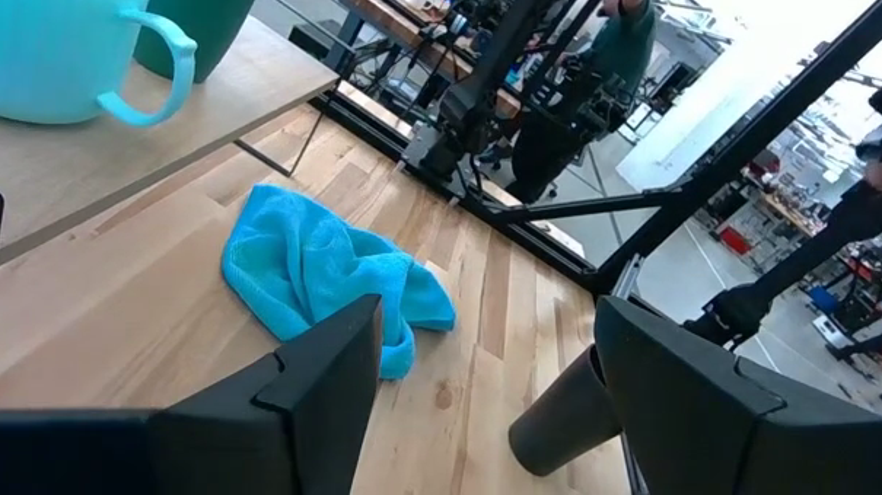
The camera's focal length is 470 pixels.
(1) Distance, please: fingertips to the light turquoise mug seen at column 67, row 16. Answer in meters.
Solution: 0.232m
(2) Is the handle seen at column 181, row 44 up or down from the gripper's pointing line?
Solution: Up
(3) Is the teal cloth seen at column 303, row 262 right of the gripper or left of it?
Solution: Left
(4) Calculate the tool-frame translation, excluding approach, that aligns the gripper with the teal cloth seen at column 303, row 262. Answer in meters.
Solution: 0.155m to the left / 0.121m down
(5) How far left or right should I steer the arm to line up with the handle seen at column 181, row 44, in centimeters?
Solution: 14.1cm to the left
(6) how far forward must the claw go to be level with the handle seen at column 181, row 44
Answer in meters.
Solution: 0.143m
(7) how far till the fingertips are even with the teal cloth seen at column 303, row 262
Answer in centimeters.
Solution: 31.7cm
